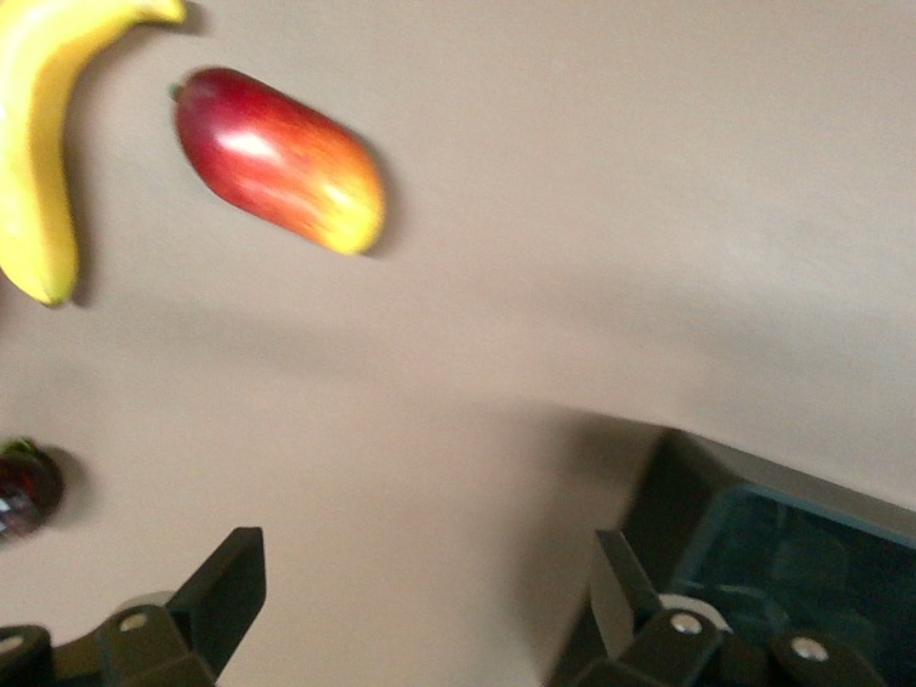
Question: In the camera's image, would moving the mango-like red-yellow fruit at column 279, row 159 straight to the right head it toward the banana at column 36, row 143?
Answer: No

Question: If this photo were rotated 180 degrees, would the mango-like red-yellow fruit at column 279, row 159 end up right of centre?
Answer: Yes

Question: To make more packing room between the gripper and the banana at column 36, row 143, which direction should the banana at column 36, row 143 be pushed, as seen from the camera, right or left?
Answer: Left

